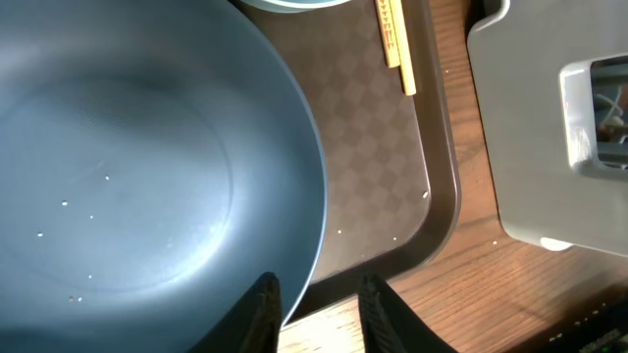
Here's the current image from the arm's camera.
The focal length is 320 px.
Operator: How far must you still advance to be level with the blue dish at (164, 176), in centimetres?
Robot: About 8.2 cm
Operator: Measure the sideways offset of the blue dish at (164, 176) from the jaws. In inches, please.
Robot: Left: 3.2 in
